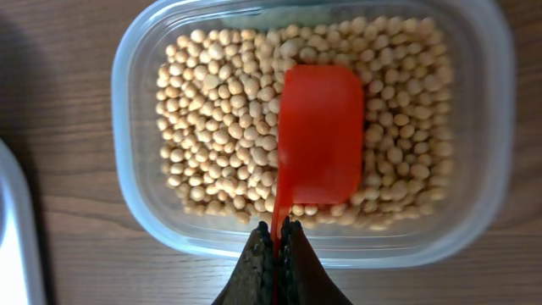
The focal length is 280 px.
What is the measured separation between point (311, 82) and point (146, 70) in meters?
0.077

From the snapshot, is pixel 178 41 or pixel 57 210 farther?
pixel 57 210

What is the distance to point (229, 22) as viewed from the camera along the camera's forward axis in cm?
12.5

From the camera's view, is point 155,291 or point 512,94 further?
point 155,291

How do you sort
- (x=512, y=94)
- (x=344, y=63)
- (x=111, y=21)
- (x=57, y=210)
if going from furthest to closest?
(x=57, y=210) > (x=111, y=21) > (x=512, y=94) > (x=344, y=63)

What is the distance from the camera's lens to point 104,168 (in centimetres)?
21.1

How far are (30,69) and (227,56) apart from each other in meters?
0.186

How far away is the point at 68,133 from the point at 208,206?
6.02 inches

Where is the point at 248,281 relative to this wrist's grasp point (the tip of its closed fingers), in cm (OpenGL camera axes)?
(-0.5, 0.4, 2.9)

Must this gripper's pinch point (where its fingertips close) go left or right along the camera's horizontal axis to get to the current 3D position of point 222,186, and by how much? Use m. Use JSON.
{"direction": "left", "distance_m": 0.023}

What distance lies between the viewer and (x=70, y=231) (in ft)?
0.728

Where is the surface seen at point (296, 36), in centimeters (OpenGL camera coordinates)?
(1.3, 5.3, -12.7)

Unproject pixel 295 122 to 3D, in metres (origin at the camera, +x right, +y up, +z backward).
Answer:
(0.010, 0.011, -0.109)

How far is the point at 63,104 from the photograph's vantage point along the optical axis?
0.212 meters

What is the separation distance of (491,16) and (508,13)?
0.041 feet

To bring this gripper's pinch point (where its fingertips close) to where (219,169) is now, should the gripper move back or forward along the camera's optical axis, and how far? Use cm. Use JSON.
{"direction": "forward", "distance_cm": 4.3}

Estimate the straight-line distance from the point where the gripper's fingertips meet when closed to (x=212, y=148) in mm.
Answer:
64

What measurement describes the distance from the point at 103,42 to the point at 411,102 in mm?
211

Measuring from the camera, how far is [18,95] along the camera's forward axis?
218 mm

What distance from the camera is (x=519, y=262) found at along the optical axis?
0.169m

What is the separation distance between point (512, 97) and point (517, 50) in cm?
2.7

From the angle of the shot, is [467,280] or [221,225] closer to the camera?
[221,225]

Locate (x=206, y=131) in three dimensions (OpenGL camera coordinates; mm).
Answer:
(-31, 10, -138)

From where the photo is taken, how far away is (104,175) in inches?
8.33

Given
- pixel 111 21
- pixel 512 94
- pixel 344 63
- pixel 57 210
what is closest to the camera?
pixel 344 63

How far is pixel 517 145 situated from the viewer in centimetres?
16.3

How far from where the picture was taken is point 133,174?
12.8cm
